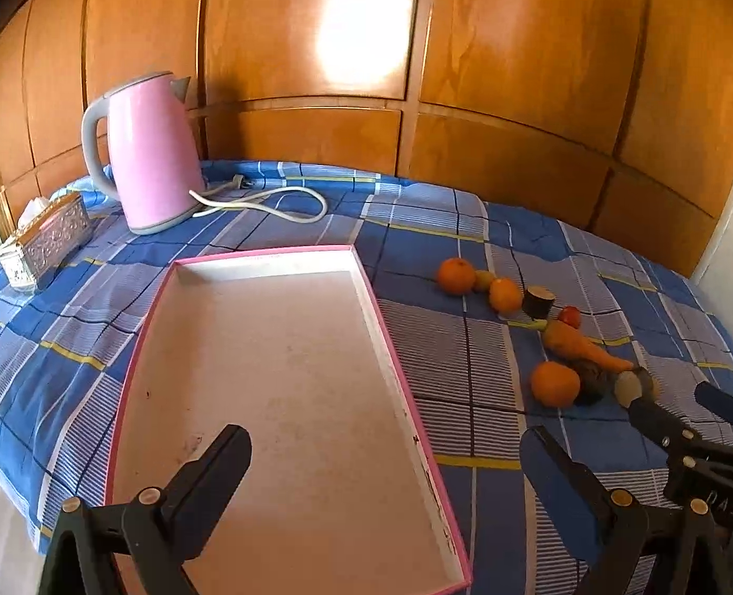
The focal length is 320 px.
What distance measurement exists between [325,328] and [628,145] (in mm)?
615

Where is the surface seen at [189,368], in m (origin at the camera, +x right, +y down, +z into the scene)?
(-0.138, 0.052, 0.220)

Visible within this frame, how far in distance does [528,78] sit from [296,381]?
544mm

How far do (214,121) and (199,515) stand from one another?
63.5 centimetres

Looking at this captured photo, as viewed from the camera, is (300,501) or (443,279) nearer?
(300,501)

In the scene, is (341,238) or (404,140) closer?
(341,238)

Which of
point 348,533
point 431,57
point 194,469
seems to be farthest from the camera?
point 431,57

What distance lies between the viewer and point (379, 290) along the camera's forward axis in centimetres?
31.8

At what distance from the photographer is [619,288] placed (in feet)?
1.228

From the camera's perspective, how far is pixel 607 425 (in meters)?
0.200

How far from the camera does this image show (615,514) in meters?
0.046

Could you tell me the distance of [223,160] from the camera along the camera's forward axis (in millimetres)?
535

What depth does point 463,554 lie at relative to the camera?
11.1 cm

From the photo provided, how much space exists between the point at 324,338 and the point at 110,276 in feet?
1.023

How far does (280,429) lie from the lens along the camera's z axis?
0.189m

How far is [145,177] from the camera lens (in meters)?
0.359

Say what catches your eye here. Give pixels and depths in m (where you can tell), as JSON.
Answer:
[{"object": "pink kettle", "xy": [148, 150], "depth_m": 0.343}, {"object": "pink-rimmed white tray", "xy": [282, 365], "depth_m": 0.231}, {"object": "silver tissue box", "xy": [46, 240]}, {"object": "white cord", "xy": [261, 205]}]

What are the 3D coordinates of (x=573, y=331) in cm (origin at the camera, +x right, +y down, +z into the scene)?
(19.6, 2.8, 26.0)
